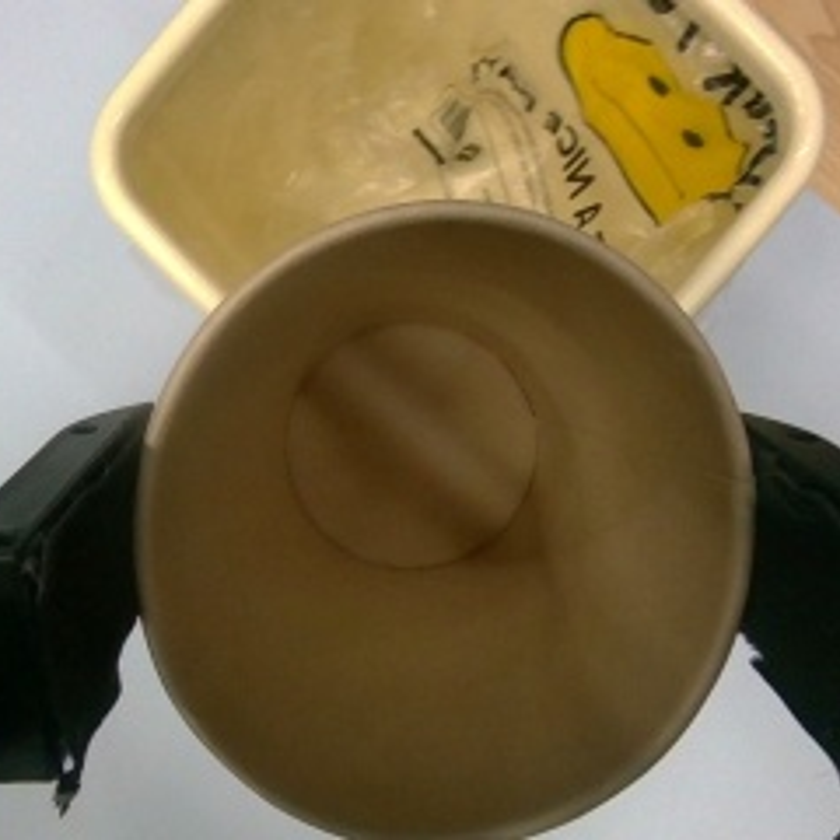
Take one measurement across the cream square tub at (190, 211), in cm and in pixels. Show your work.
Physical size ≈ 19.2 cm
Edges: (92, 155), (817, 155)
Apparent size = 817 - 92 = 725 px
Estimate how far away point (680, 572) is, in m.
0.086
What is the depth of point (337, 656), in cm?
10.3
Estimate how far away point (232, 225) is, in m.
0.289
